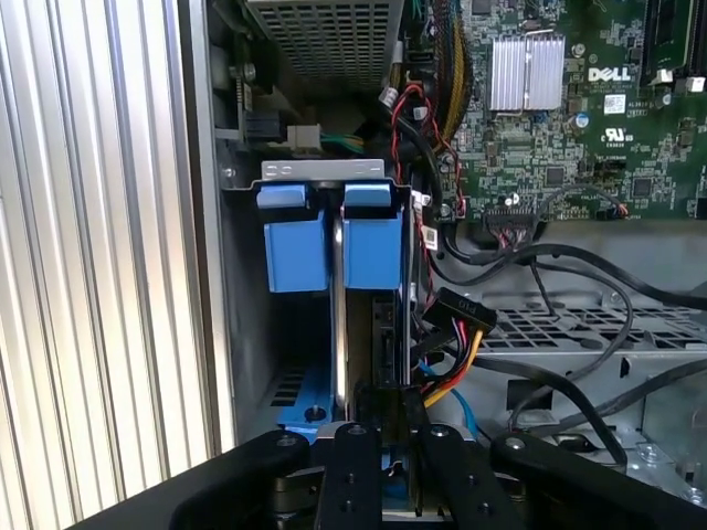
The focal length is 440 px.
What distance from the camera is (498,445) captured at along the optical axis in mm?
98

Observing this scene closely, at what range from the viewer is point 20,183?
314 millimetres

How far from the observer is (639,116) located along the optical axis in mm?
280

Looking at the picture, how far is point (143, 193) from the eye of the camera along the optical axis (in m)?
0.313

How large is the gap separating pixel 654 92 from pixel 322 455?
0.310m

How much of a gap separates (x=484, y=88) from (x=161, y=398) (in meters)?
0.323

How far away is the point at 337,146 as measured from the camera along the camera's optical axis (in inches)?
8.88

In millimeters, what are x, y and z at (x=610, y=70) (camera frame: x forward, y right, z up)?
(275, 164, 128)

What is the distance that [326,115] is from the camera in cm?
28.6

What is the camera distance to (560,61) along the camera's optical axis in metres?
0.271

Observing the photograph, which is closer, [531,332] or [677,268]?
[531,332]

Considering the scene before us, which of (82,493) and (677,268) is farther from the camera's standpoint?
(82,493)

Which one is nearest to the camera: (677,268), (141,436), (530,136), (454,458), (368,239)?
(454,458)

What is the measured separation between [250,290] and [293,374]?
8.0cm

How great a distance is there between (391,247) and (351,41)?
9.0cm

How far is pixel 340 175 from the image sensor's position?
158mm

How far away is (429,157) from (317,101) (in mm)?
92

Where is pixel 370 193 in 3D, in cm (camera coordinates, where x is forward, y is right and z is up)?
(15.5, 0.6, 2.7)

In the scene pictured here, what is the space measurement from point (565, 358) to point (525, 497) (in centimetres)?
15.6

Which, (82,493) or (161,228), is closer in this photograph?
(161,228)

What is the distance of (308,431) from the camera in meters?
0.195

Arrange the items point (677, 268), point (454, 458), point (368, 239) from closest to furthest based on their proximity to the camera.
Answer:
point (454, 458) < point (368, 239) < point (677, 268)

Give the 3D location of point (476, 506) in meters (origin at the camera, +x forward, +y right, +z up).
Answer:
(0.072, 0.021, -0.039)
